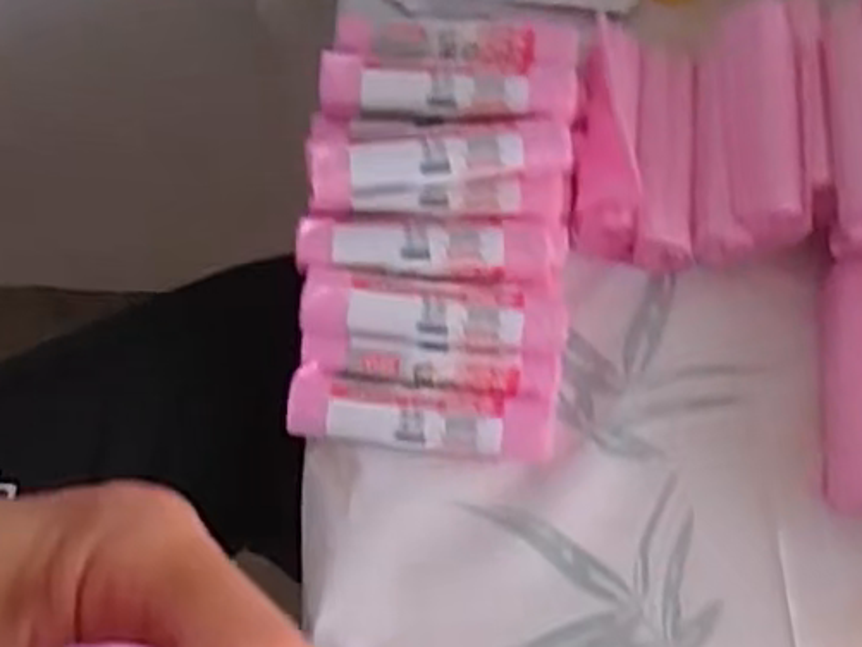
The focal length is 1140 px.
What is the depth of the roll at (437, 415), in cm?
51.7
